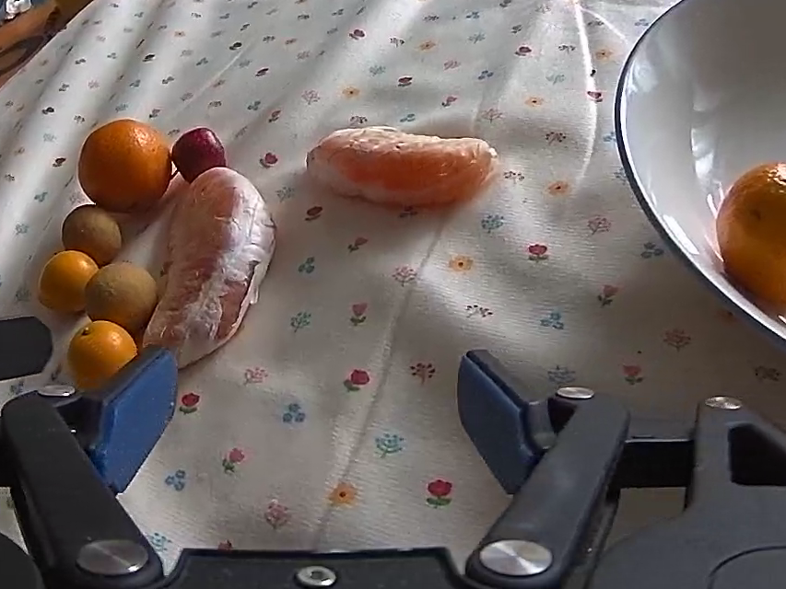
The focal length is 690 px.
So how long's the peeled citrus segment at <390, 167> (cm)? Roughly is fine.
7 cm.

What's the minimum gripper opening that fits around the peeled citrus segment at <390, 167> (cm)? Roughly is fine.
3 cm.

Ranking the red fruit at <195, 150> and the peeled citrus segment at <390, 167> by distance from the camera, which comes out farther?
The red fruit.

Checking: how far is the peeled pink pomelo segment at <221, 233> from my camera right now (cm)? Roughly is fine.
25 cm.

